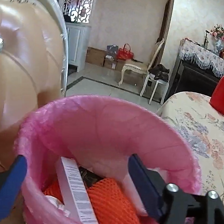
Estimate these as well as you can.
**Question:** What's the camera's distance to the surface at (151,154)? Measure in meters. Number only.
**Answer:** 0.268

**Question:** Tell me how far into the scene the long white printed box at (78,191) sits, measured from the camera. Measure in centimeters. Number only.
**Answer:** 22.6

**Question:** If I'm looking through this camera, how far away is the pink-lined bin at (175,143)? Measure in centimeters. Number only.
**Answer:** 24.2

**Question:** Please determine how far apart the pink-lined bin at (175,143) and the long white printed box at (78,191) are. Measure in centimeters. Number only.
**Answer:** 17.6

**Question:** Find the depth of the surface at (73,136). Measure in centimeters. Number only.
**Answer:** 27.1

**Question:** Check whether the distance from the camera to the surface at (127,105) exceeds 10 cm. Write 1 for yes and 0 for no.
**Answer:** 1

